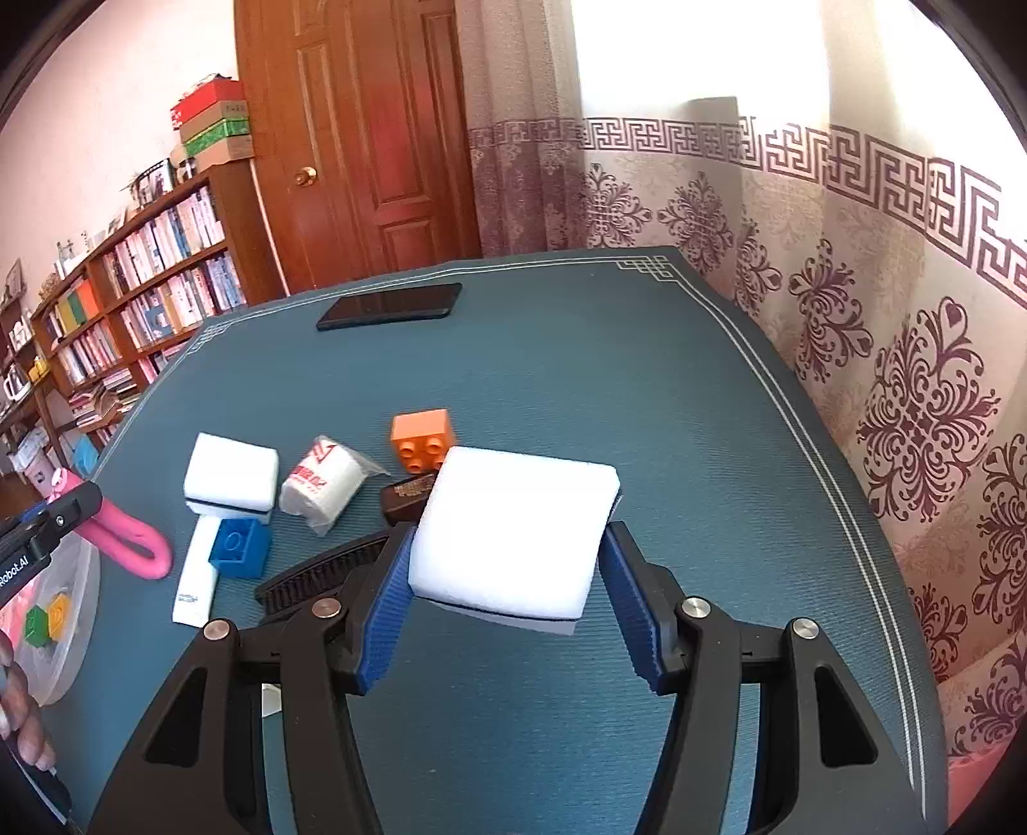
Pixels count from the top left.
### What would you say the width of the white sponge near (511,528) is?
That'd be about 50 millimetres.

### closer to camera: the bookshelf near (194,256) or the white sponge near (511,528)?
The white sponge, I think.

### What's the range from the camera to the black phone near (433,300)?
409 millimetres or so.

